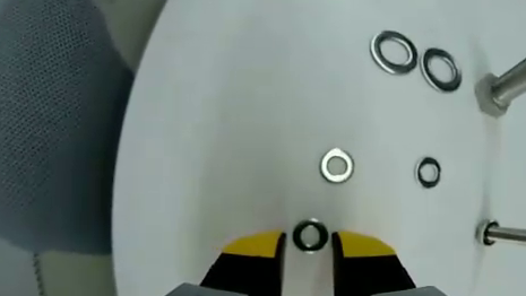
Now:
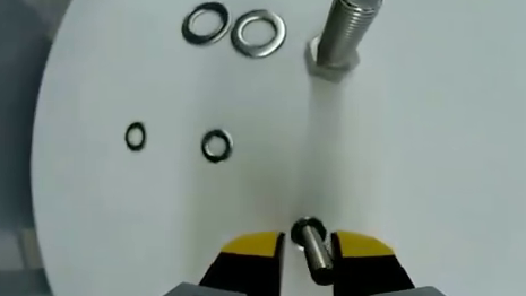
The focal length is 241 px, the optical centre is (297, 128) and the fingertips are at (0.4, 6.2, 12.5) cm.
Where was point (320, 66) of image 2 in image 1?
[492, 104]
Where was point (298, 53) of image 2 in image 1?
[469, 91]
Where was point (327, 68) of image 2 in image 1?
[494, 106]
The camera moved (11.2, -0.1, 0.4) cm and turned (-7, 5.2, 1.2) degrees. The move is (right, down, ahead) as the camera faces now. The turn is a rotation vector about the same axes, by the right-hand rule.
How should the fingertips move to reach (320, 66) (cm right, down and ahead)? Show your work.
In image 1: (492, 104)
Lens distortion: too large to triangulate
Estimated depth ~ 13.7 cm
Right of the camera = (x - centre x) * depth / focal length = (320 - 297) * 13.7 / 241 = 1.3 cm
Down from the camera = (y - centre y) * depth / focal length = (66 - 128) * 13.7 / 241 = -3.5 cm
Offset = (right, down, depth) - fingertips = (1.3, -3.5, 13.7) - (0.4, 6.2, 12.5) = (0.9, -9.7, 1.2) cm
Between the fingers? no
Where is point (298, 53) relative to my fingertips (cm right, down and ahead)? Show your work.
In image 1: (469, 91)
Lens distortion: too large to triangulate
Estimated depth ~ 14.4 cm
Right of the camera = (x - centre x) * depth / focal length = (298 - 297) * 14.4 / 241 = 0.1 cm
Down from the camera = (y - centre y) * depth / focal length = (53 - 128) * 14.4 / 241 = -4.5 cm
Offset = (right, down, depth) - fingertips = (0.1, -4.5, 14.4) - (0.4, 6.2, 12.5) = (-0.3, -10.7, 1.9) cm
Between the fingers? no
